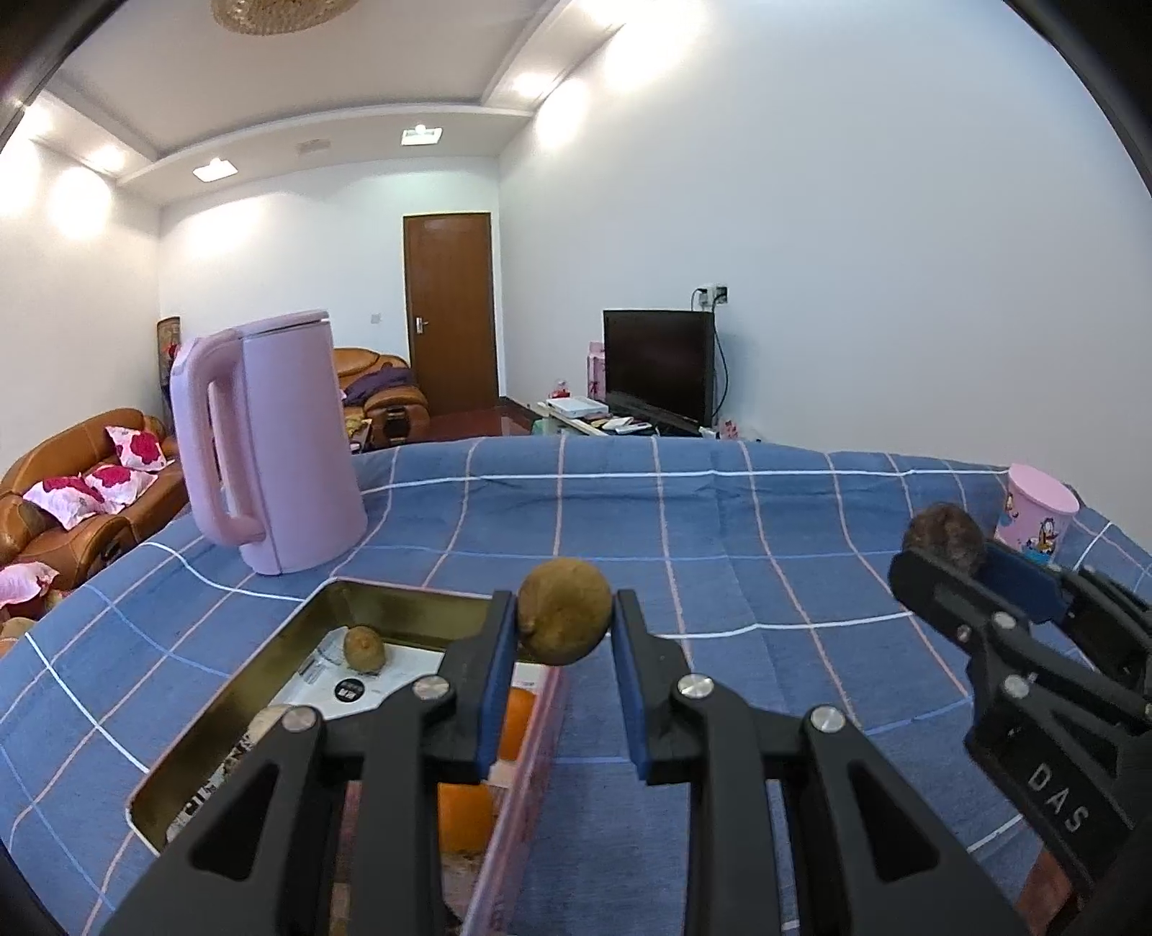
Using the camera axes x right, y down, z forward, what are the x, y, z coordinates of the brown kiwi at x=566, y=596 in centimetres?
(0.1, 2.6, 10.8)
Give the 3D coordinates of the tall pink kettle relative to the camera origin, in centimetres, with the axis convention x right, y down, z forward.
(-23.5, -6.2, 27.5)
